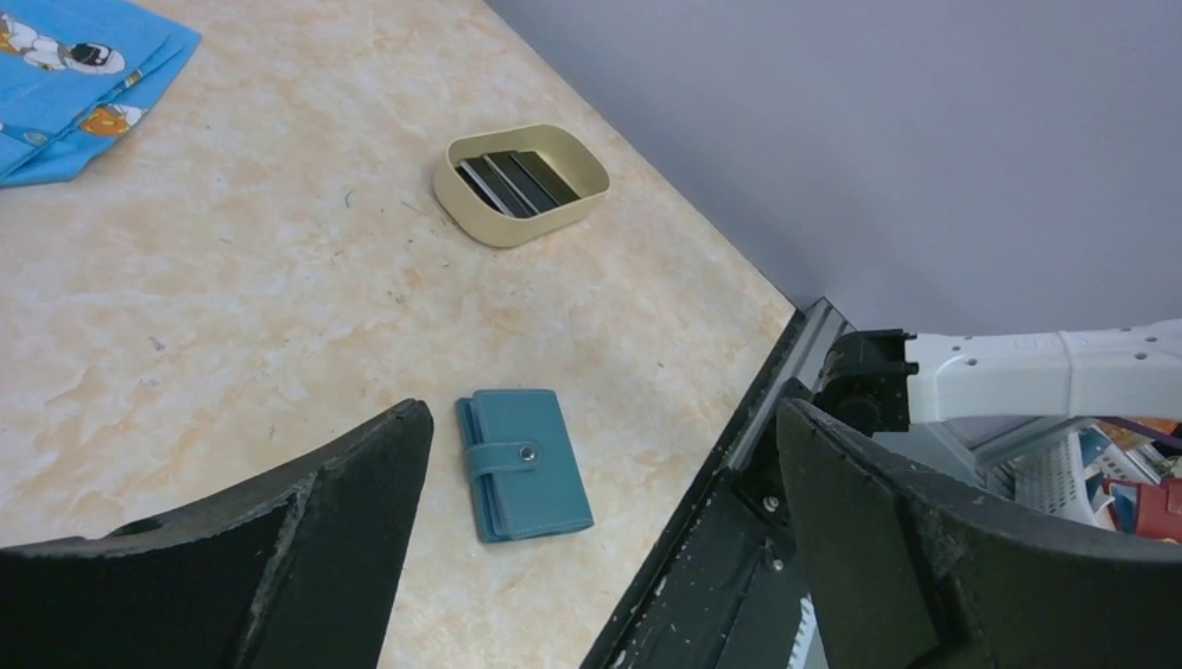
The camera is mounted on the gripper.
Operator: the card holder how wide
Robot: 0.078 meters.
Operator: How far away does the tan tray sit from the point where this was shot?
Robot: 0.522 meters.
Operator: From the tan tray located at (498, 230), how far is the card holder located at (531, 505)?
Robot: 0.244 meters.
